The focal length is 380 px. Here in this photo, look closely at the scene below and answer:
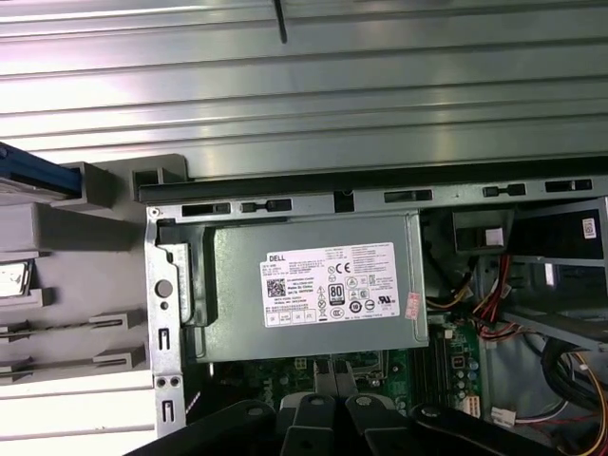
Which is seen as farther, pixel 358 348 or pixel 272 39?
pixel 272 39

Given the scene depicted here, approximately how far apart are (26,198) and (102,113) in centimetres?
11.8

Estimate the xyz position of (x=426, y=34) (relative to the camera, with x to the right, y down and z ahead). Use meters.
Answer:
(0.126, -0.205, 0.384)

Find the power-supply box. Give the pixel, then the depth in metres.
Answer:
(313,286), 0.215 metres

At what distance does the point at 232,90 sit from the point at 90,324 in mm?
265

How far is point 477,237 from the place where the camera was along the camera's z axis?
0.22 meters

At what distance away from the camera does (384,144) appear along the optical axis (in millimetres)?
379

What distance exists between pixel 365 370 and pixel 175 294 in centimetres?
21.5

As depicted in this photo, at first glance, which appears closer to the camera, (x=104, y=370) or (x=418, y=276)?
(x=418, y=276)

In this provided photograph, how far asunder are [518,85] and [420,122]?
0.11 metres

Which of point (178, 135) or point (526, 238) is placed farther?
point (178, 135)

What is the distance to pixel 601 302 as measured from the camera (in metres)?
0.32

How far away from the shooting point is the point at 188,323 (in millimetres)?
204

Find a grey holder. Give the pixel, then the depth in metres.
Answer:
(86,247), 0.290 metres

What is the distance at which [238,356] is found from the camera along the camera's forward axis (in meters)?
0.21

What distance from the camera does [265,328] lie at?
8.43 inches

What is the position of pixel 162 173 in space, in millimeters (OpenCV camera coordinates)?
(-125, -53, 333)

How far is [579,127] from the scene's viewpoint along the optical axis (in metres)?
0.38

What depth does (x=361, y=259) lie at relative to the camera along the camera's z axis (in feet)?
0.71

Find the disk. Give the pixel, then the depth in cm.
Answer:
(35, 177), 28.0 cm
